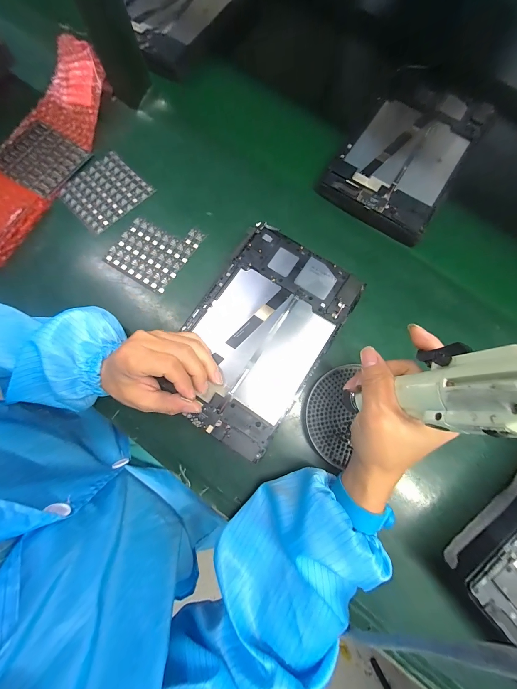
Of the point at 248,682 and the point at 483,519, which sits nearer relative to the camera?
the point at 248,682

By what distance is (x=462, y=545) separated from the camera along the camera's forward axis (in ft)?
0.880

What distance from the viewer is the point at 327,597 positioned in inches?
8.14

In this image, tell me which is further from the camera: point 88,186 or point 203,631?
point 88,186

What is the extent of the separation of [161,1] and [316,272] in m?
0.530

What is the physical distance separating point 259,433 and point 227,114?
431 mm

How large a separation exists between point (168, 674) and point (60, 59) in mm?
742

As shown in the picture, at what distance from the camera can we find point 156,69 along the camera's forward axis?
1.398 feet

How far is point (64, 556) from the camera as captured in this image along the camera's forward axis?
206 millimetres

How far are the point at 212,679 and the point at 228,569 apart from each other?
67 millimetres

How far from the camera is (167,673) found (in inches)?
8.58

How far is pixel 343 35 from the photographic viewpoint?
2.100ft

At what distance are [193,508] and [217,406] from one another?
0.720 ft

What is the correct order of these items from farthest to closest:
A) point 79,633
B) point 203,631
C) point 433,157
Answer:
point 433,157
point 203,631
point 79,633

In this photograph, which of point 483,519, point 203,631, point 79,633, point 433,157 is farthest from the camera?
point 433,157

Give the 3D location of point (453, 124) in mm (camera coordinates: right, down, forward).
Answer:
(272, -307, 375)

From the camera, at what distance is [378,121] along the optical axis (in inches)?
14.73

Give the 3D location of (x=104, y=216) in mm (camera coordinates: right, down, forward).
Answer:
(-207, -172, 361)

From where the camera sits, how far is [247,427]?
0.280m

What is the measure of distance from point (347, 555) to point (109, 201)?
46.7 cm

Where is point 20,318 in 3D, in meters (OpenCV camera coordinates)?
(-0.249, -0.028, 0.282)

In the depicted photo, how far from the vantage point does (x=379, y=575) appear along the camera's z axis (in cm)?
19.2

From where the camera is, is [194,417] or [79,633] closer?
[79,633]
